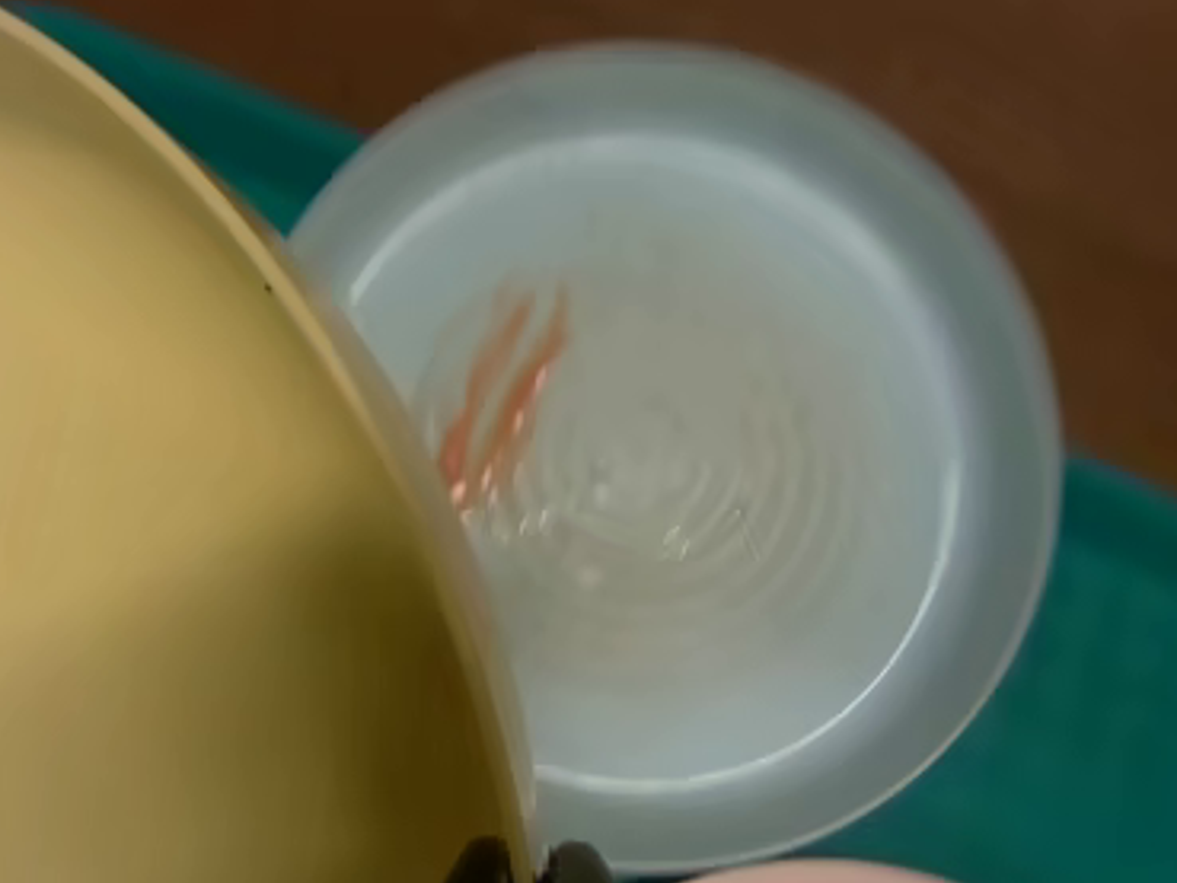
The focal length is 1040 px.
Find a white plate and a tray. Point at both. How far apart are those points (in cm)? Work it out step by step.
White plate: pixel (760, 521), depth ≈ 25.4 cm
Tray: pixel (1143, 804), depth ≈ 25.5 cm
Gap in the image plane ≈ 11.9 cm
Depth gap = 25.5 − 25.4 = 0.1 cm
Total distance = √(gap in the image plane² + depth gap²) = √(11.9² + 0.1²) = 11.9 cm
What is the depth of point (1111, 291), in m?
0.290
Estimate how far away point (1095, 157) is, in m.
0.300
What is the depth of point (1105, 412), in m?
0.281
